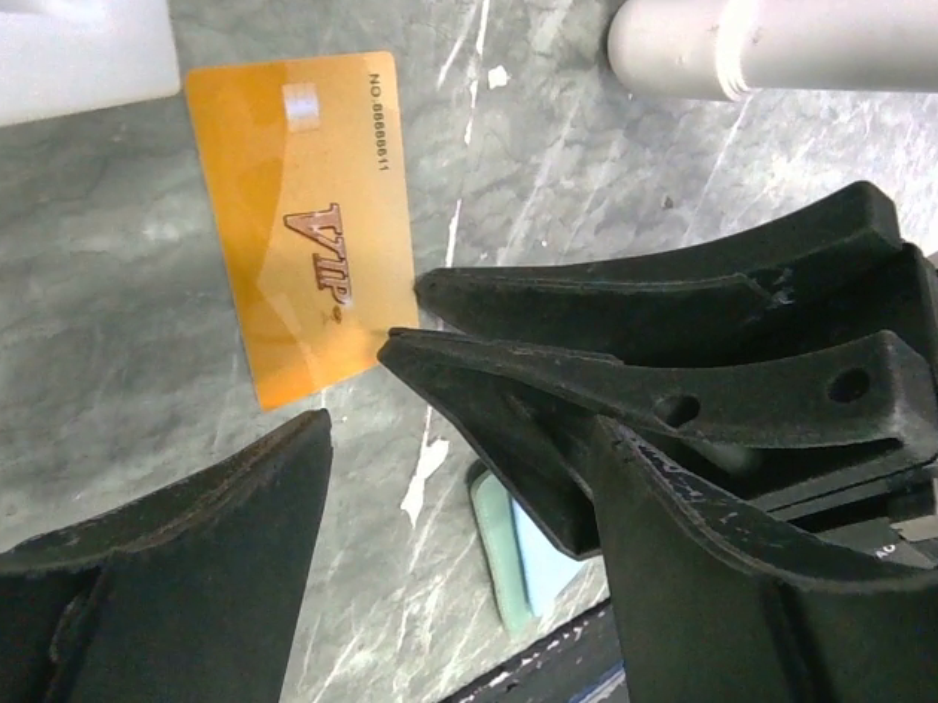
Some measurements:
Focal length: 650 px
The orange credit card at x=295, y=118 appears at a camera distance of 15.2 centimetres.
